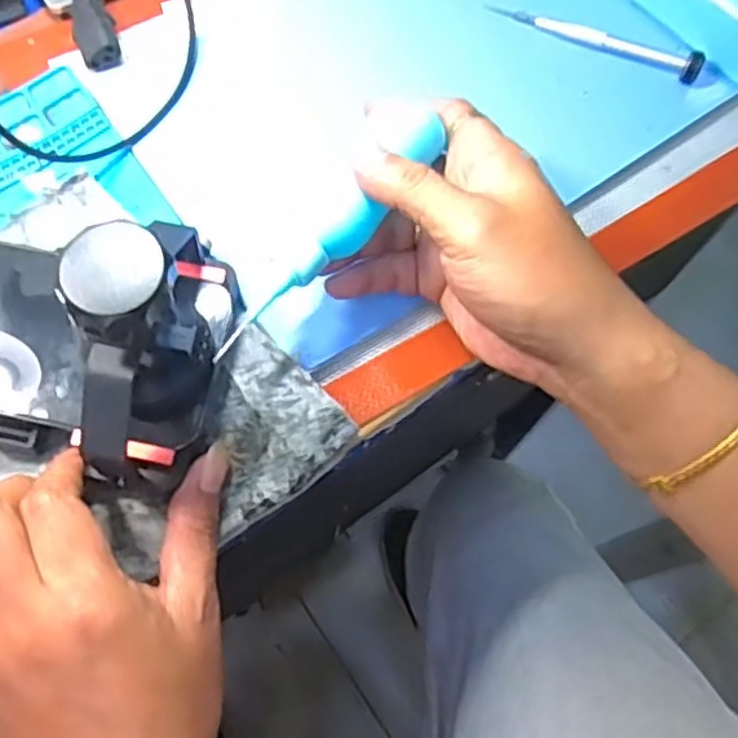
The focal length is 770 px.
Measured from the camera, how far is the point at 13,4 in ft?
1.376

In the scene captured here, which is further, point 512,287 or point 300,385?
point 300,385

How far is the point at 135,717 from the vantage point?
0.910ft

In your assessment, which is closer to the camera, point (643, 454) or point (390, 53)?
point (643, 454)

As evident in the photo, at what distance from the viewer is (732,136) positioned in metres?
0.449

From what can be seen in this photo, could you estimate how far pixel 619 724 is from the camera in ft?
1.671

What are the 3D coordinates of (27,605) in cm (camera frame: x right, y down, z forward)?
(-12.2, 8.3, 27.1)

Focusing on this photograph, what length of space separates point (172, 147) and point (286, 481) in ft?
0.619

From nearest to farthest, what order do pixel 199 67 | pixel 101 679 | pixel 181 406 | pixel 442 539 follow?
pixel 101 679
pixel 181 406
pixel 199 67
pixel 442 539

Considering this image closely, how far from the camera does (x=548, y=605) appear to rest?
21.96 inches

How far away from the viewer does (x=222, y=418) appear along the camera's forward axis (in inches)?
13.49

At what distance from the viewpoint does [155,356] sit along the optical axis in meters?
0.308

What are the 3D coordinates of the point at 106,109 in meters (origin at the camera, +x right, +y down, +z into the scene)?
(-0.143, -0.142, 0.394)

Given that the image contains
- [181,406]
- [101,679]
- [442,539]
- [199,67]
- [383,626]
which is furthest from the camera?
[383,626]

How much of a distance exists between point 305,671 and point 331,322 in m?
0.841

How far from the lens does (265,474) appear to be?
33.4cm

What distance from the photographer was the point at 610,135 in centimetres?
41.8

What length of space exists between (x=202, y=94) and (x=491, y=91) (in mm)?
162

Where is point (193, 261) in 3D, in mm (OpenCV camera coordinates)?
(-83, -51, 348)

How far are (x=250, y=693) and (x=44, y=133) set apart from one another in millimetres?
888

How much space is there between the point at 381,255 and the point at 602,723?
33.8 cm

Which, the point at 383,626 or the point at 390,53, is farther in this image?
the point at 383,626

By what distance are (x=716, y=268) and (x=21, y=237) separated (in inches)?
51.54
